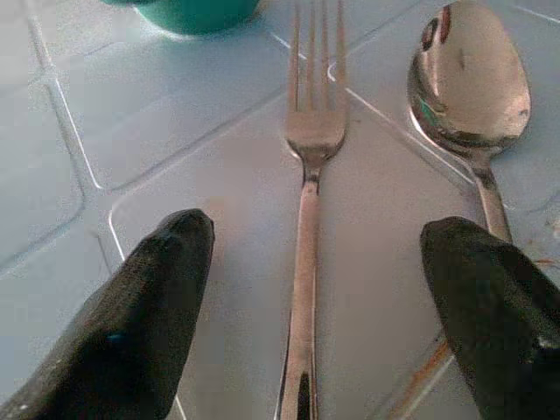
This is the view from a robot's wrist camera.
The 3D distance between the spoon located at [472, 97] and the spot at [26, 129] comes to 17 centimeters.
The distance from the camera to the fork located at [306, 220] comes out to 11 centimeters.
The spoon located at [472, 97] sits 12 centimeters from the camera.
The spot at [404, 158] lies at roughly 12 centimeters from the camera.
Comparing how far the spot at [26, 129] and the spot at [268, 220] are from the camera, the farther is the spot at [26, 129].
